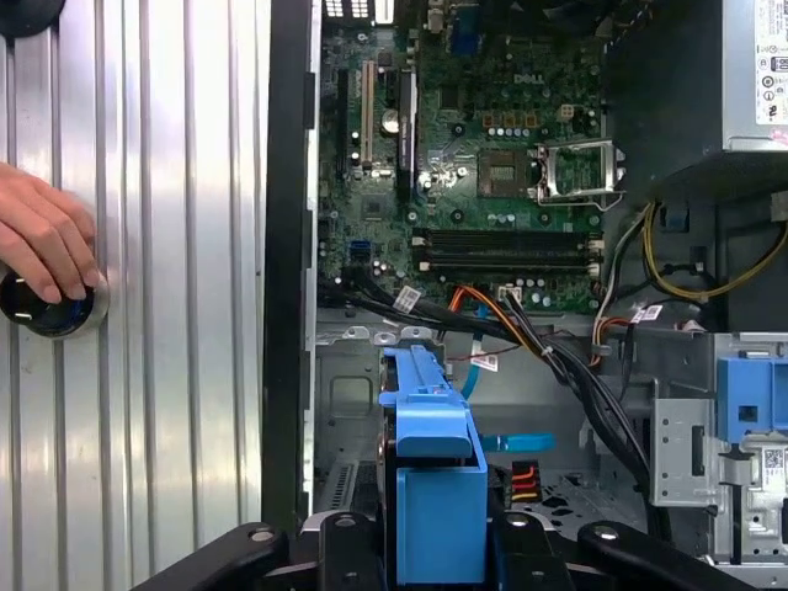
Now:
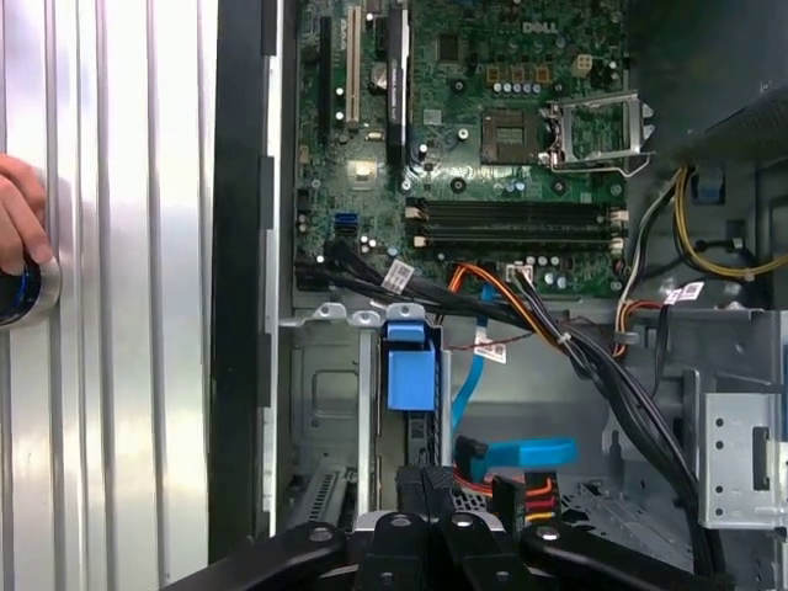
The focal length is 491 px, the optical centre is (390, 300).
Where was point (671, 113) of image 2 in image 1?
[641, 157]
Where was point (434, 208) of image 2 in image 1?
[436, 237]
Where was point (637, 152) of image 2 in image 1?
[611, 190]
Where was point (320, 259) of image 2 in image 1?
[338, 280]
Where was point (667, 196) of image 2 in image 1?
[639, 226]
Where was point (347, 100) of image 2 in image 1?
[362, 142]
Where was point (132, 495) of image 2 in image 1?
[171, 485]
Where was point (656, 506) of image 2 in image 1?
[625, 493]
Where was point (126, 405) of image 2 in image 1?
[166, 406]
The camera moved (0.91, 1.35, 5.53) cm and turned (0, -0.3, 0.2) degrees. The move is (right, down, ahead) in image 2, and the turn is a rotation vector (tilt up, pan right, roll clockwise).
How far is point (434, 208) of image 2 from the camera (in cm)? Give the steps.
Match in image 1: (436, 237)
Lens distortion: small
Corrected for the turn = (436, 237) rotated by (0, 0.3, -0.2) degrees = (438, 237)
Parallax in y = 237 - 208 = 29 px
Pixels from centre = 237 - 300 = -63 px
Depth = (focal length · move down - pixels from centre · move ahead) / parallax = (491 · 1.35 - (-63) · 5.53) / 29 = (662.85 - (-348.39)) / 29 = 1011.24 / 29 = 34.9 cm
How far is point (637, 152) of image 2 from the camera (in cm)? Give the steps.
Match in image 1: (611, 190)
Lens distortion: small
Corrected for the turn = (611, 190) rotated by (0, 0.3, -0.2) degrees = (614, 189)
Parallax in y = 189 - 152 = 37 px
Pixels from centre = 189 - 300 = -111 px
Depth = (focal length · move down - pixels from centre · move ahead) / parallax = (491 · 1.35 - (-111) · 5.53) / 37 = (662.85 - (-613.83)) / 37 = 1276.68 / 37 = 34.5 cm
